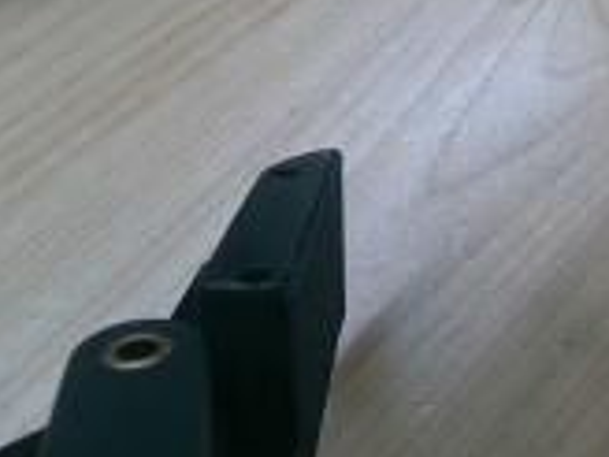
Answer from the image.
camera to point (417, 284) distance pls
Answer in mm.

119 mm.

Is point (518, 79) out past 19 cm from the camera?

No.

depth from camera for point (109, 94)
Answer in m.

0.143 m.

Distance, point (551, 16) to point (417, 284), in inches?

2.2 in.

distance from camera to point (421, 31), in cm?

14.0 cm.

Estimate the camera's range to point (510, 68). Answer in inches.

5.3 in.

